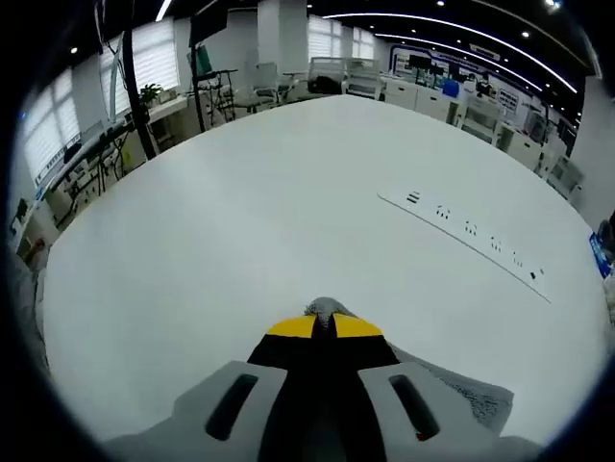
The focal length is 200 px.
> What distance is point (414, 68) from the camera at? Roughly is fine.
It's 372cm away.
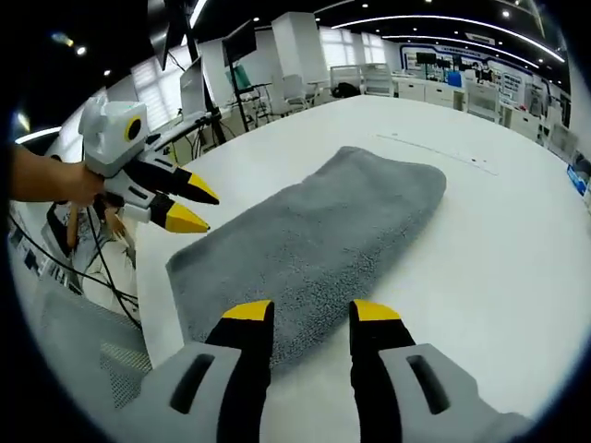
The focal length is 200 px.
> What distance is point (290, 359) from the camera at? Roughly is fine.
It's 12cm away.
